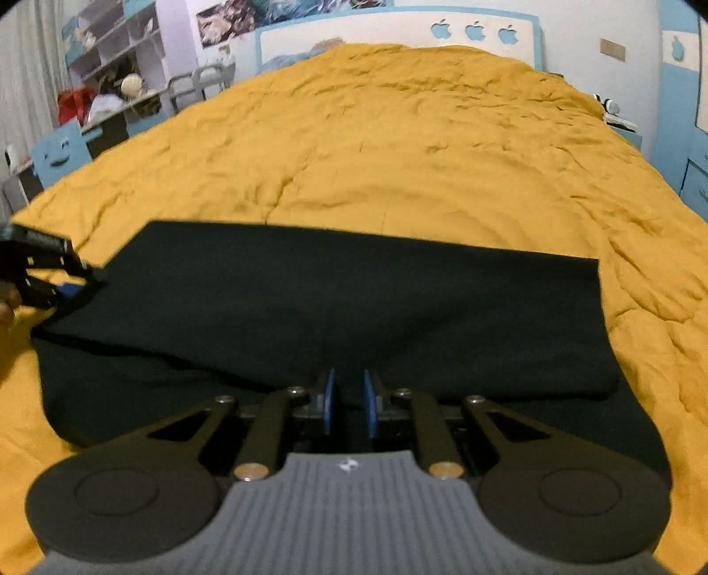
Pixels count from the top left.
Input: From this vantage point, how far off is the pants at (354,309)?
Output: Roughly 6.6 in from the viewpoint.
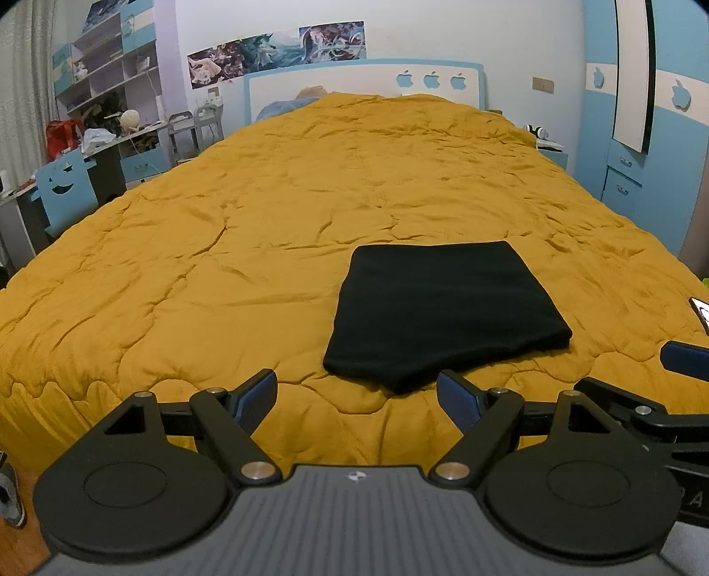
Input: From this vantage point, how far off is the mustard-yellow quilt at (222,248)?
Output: Roughly 21.5 in from the viewpoint.
